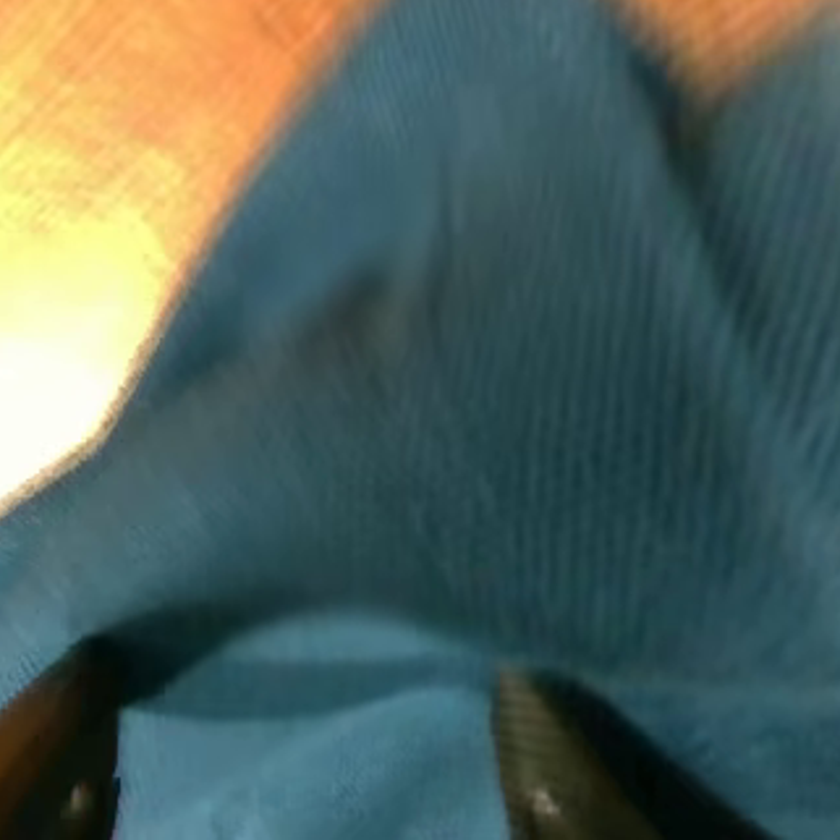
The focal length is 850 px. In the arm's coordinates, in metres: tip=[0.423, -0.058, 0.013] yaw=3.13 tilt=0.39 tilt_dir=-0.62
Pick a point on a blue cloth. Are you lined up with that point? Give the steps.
Blue cloth: at (626, 406)
Where the gripper would land: (381, 584)
Offset right in the picture ≈ 0.030 m
Offset up in the picture ≈ 0.028 m
Picture right, in the arm's axes = (cos(yaw), sin(yaw)) = (cos(3.13), sin(3.13)) = (-1.000, 0.012)
Picture up, in the arm's axes = (-sin(yaw), cos(yaw)) = (-0.012, -1.000)
Move = offset right × picture right + offset up × picture up = 0.030 × (-1.000, 0.012) + 0.028 × (-0.012, -1.000) = (-0.030, -0.028) m
New position = tip + move = (0.423, -0.058) + (-0.030, -0.028) = (0.393, -0.086) m
Length of the move = √((-0.030)² + (-0.028)²) = 0.041 m
Lined up (within 0.02 m)? 0.041 ≥ 0.02, so no
